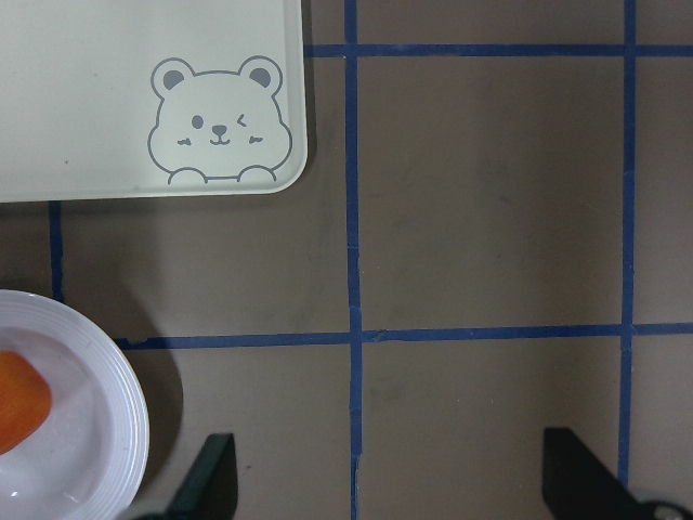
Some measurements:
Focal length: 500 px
**Question:** Distance, pixel (30, 339) to pixel (538, 101), in inches? Reply in plain English.
**Answer:** Around 18.0 in, point to point.

**Question:** How far into the scene is pixel (94, 392), counting from the camera, in inches? Reply in plain English.
**Answer:** It's about 16.0 in away.

**Question:** How far away does pixel (30, 339) sit from the point where this was shot, in inches? Reply in plain English.
**Answer:** That's 15.5 in.

**Question:** please estimate depth for pixel (108, 132)
I need it in inches. Reply in plain English.
**Answer:** 15.9 in.

**Question:** Distance of pixel (339, 54) from the lens, in inches? Reply in plain English.
**Answer:** 16.2 in or so.

**Question:** How far apart are pixel (433, 86) and pixel (108, 132) in real space, point to point, in inches? Reply in plain English.
**Answer:** My estimate is 10.6 in.

